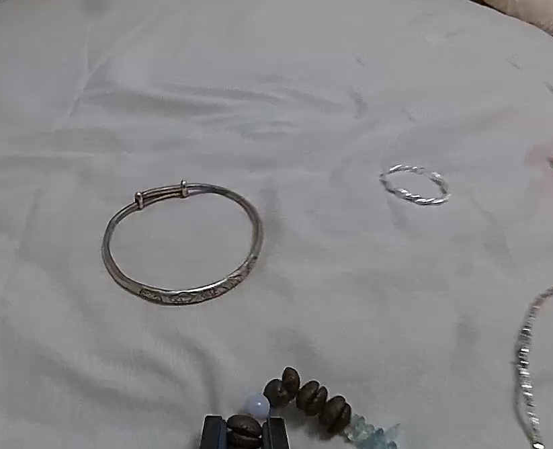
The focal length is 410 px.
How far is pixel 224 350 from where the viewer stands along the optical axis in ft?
0.453

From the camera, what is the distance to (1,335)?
133mm

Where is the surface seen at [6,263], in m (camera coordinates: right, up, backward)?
(-0.123, -0.012, -0.161)

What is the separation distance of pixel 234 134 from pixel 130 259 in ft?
0.364

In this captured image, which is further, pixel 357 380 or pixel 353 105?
pixel 353 105

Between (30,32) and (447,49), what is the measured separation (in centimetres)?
57.5

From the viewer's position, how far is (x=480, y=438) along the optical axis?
0.390 feet

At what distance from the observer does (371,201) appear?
207 mm

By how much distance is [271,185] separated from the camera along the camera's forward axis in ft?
0.686

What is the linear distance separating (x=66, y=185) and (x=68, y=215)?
0.089 feet

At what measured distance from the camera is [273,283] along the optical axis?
0.162m

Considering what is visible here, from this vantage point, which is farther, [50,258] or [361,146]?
[361,146]

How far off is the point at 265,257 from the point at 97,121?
0.544ft

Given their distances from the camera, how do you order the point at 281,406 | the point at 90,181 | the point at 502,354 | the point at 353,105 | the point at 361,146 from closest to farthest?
the point at 281,406 → the point at 502,354 → the point at 90,181 → the point at 361,146 → the point at 353,105

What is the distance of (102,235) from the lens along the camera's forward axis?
0.176 meters

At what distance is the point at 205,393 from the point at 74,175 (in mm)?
148

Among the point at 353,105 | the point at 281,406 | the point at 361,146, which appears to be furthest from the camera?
the point at 353,105

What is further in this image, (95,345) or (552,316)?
(552,316)

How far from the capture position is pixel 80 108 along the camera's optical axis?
0.273 meters

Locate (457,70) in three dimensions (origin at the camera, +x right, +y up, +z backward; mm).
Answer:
(199, 181, -410)

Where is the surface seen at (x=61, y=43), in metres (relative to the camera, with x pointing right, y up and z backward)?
(-0.245, 0.234, -0.419)

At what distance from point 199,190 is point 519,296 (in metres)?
0.163

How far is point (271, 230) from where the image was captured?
185mm
